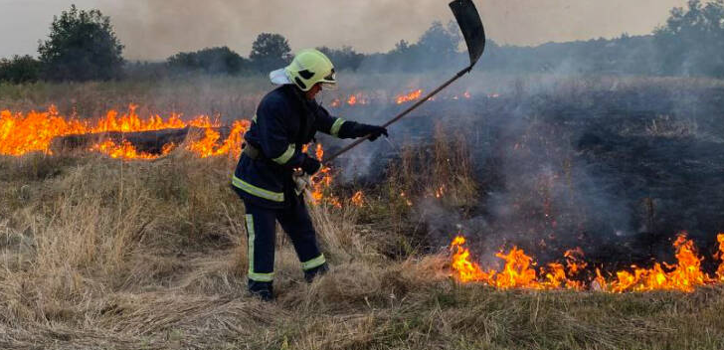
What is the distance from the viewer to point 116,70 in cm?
2898

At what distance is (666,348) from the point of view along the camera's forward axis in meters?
4.06

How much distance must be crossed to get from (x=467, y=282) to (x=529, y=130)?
234 inches

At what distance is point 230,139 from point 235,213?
4.36 metres

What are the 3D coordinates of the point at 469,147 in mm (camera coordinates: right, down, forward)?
(1542, -395, 9907)

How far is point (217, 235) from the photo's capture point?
6850 millimetres

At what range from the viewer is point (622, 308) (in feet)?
15.3

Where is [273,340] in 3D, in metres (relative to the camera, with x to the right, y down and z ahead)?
(-0.53, 1.00, 4.16)

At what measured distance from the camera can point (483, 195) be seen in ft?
27.0

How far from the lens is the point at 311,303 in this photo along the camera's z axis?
4.89 metres

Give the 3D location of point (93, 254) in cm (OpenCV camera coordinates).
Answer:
(-224, 66, 571)

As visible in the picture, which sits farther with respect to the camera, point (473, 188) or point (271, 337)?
point (473, 188)

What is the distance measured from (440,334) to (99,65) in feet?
93.5

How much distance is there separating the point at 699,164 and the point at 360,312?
597 centimetres

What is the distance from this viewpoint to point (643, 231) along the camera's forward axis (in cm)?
689

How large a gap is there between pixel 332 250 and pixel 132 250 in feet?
5.89

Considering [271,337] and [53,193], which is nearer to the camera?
[271,337]

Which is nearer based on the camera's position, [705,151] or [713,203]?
[713,203]

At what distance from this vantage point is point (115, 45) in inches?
1173

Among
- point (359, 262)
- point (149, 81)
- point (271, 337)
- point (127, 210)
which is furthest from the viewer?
point (149, 81)

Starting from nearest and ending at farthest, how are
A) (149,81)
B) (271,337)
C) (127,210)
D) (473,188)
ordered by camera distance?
(271,337) → (127,210) → (473,188) → (149,81)

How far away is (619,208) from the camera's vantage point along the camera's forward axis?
739 centimetres

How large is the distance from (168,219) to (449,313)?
360cm
